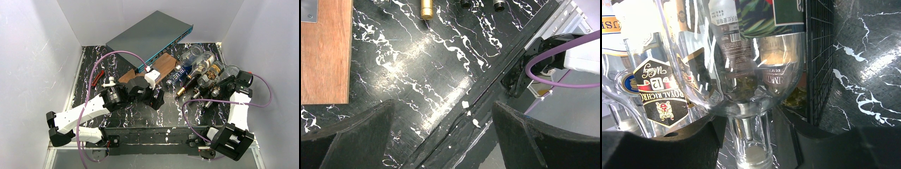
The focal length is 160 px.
The spot at pixel (492, 3) further away than the black marbled table located at (420, 68)?
Yes.
The spot at pixel (355, 67) further away than the spot at pixel (503, 93)?
No.
The spot at pixel (579, 76) further away than the spot at pixel (557, 135)?
Yes.
The spot at pixel (528, 136) further away than the spot at pixel (465, 109)?
No.
